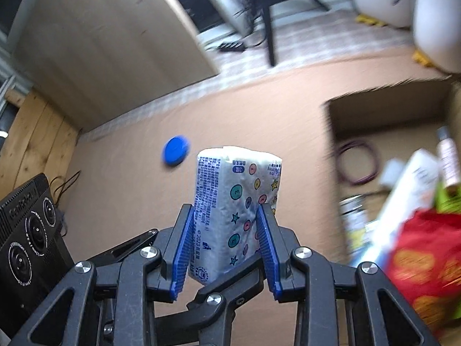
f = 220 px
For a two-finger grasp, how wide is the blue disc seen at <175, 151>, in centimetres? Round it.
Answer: 6 centimetres
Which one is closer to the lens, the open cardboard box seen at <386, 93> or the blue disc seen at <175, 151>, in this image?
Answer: the open cardboard box
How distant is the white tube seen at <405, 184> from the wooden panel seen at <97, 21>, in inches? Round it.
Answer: 22 inches
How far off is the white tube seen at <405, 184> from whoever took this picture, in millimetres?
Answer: 159 millimetres
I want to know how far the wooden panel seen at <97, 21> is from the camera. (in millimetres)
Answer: 346 millimetres
